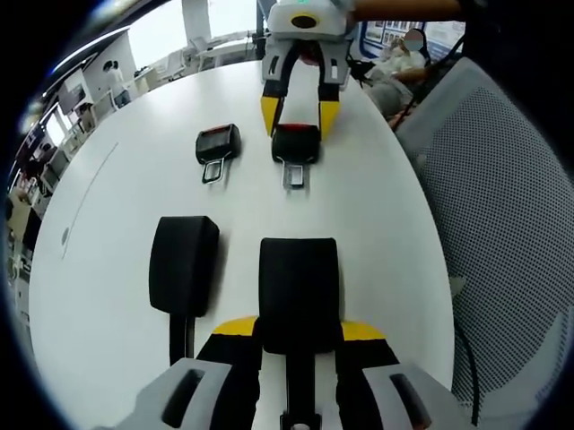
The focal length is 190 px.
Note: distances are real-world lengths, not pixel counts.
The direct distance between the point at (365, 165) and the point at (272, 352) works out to 204 mm.
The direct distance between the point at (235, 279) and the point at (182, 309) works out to 49 mm.
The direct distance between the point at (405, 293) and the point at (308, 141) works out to 173 mm.
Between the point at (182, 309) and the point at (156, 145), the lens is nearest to the point at (182, 309).
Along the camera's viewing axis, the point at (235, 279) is 142 mm out.
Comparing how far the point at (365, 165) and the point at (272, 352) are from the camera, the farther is the point at (365, 165).
